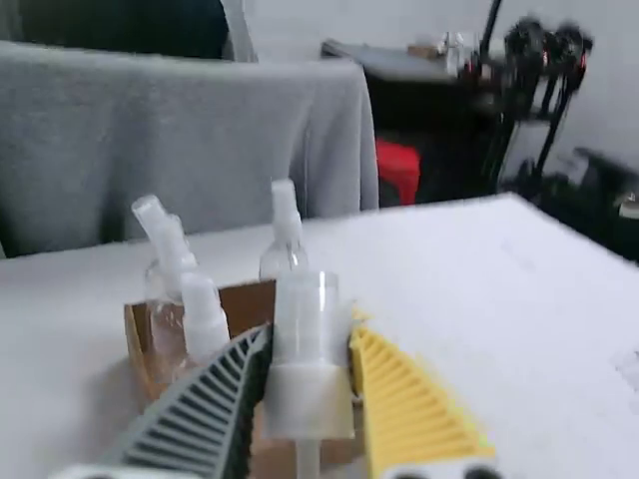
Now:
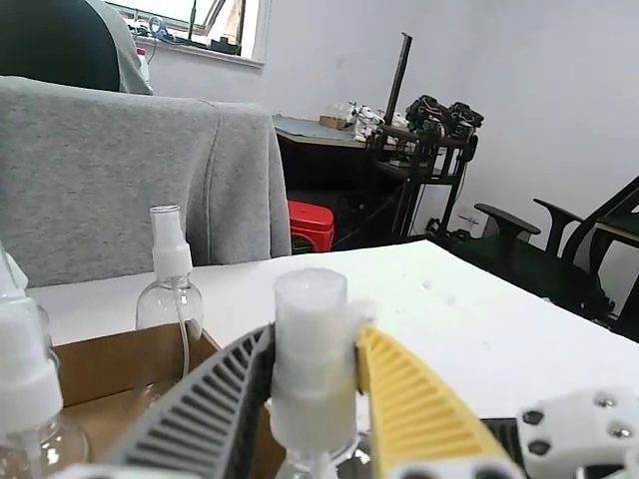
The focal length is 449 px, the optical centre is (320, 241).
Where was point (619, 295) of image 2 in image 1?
out of view
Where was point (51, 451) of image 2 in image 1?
hidden
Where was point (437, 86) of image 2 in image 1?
[544, 8]
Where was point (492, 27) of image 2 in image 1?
out of view
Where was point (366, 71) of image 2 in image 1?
out of view
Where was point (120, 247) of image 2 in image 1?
[234, 202]
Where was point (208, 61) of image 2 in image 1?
out of view
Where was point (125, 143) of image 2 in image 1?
[239, 112]
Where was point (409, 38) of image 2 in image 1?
out of view
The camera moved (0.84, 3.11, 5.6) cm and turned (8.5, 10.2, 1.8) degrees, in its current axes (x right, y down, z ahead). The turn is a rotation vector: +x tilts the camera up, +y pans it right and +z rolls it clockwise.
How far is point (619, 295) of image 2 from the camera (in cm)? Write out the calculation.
In image 1: out of view, so can't triangulate
Depth ~ 202.7 cm
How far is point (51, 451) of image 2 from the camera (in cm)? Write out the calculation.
In image 1: hidden, so can't triangulate
Depth ~ 17.6 cm
